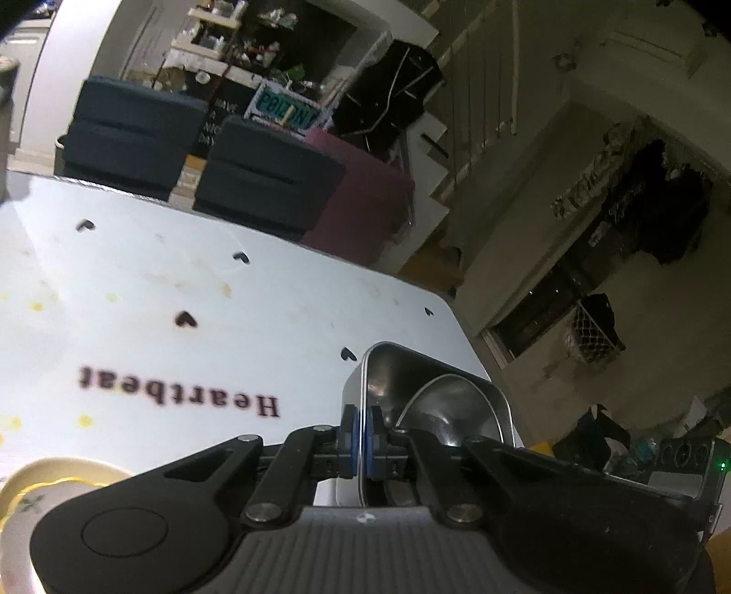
does the spot at (263, 172) sit further than 40 inches away from the lens Answer: no
What is the distance between the camera and the white table at pixel (136, 292)? Answer: 13 inches
Determine whether the round steel bowl at pixel (450, 411) or the spot at (448, 194) is closer to the camera. Answer: the round steel bowl at pixel (450, 411)
Tell me the distance between the camera and the spot at (485, 129). Answer: 75 inches
What's the depth of the spot at (266, 309) in this frame? Answer: 18 inches
From the viewpoint of this shot, is the spot at (451, 277) under 300 inches away? Answer: yes
